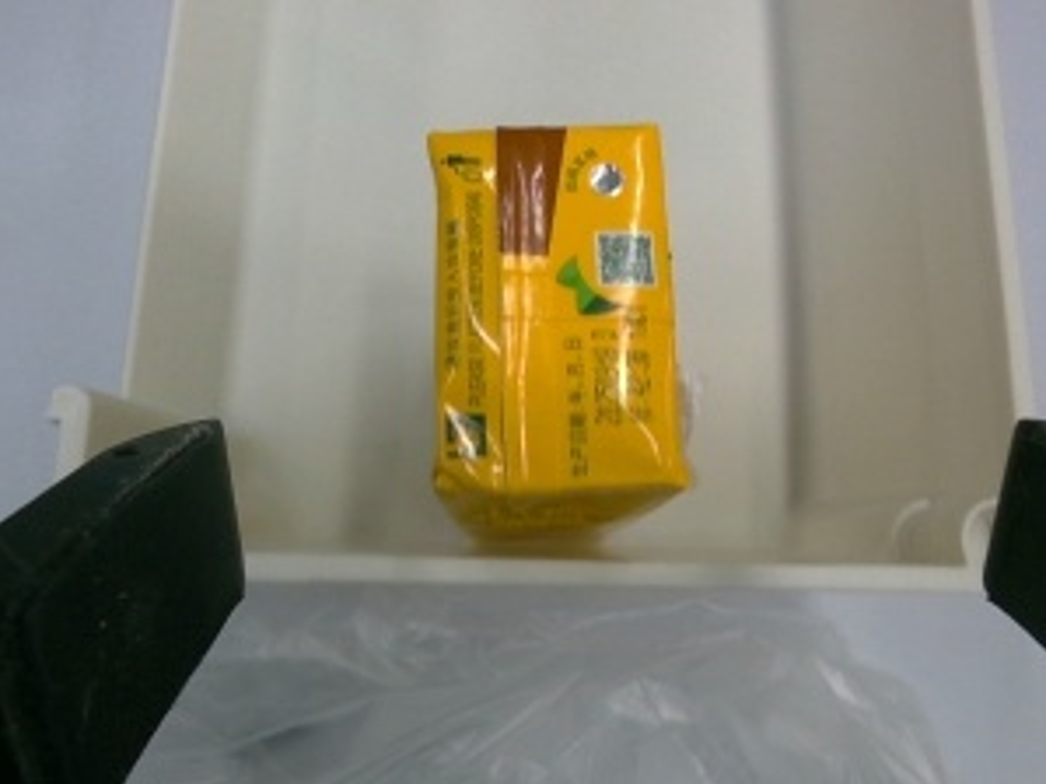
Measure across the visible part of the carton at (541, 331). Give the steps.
Actual size ≈ 3.8 cm
Edge pixels: (435, 334), (673, 329)
Size in the image = √((673 − 435)² + (334 − 329)²) = 238 px
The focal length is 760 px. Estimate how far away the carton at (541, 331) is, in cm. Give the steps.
Depth = focal length × actual size ÷ size in the image = 760 × 3.8 ÷ 238 = 12.1 cm
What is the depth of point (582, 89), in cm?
25.6
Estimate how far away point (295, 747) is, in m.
0.174
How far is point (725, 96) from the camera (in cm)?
26.0
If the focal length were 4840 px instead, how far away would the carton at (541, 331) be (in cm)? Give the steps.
Depth = focal length × actual size ÷ size in the image = 4840 × 3.8 ÷ 238 = 77.3 cm
